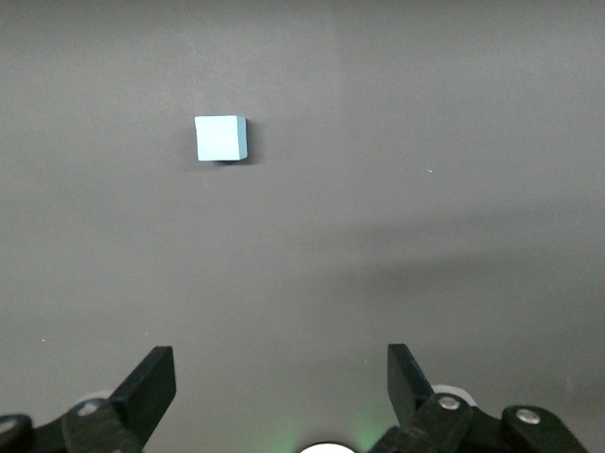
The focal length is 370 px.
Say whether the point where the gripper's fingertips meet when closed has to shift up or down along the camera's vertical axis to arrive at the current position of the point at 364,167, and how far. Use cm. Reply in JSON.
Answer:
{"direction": "up", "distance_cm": 16.0}

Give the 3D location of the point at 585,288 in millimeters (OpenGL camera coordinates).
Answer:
(469, -97, -608)

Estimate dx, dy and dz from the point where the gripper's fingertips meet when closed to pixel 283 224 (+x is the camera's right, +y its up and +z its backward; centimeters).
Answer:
(-2.5, 7.3, -42.5)

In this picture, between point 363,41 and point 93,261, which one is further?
point 93,261

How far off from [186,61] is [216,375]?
523mm

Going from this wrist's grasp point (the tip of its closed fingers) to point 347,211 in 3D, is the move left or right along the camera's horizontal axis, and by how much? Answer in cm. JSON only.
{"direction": "right", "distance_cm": 7.7}

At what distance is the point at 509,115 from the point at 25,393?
956 mm

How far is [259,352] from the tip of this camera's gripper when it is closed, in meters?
0.51

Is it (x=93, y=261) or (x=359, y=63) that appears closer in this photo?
(x=359, y=63)

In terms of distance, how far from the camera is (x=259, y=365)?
0.65 m

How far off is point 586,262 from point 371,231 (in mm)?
359

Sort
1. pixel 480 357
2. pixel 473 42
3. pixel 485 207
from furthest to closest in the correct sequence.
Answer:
pixel 480 357 > pixel 485 207 > pixel 473 42

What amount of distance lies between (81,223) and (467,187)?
0.62 metres

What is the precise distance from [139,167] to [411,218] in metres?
0.44

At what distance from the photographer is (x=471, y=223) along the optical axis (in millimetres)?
585

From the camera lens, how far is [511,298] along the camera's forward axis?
61.4 cm

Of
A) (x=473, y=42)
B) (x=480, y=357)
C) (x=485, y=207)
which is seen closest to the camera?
(x=473, y=42)

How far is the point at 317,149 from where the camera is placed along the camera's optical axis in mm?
561

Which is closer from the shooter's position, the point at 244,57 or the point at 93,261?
the point at 244,57

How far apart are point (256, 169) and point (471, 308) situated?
42.6cm

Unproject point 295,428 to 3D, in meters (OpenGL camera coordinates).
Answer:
(-0.019, -0.371, -0.679)

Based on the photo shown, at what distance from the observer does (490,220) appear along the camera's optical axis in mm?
583

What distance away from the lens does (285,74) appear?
536 mm

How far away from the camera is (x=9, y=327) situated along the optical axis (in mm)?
639

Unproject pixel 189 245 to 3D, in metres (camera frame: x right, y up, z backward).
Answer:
(-0.190, -0.025, -0.599)

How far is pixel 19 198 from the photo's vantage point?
584mm

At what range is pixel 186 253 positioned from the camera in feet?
1.98
